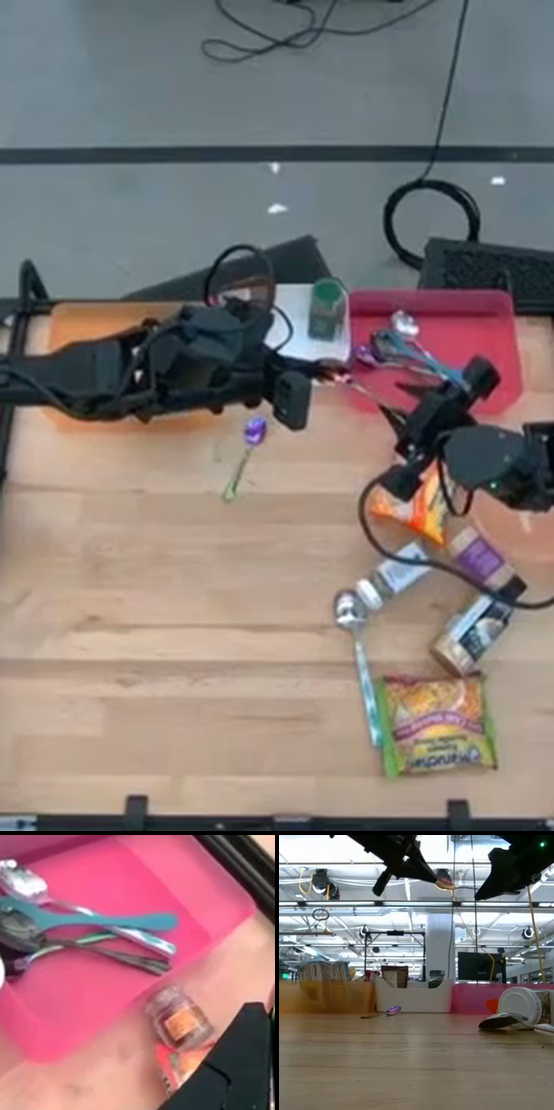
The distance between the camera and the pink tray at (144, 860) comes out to 20.6 in.
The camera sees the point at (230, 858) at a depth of 22.2 in.
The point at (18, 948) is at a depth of 15.7 in.
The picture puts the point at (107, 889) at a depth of 19.0 in.
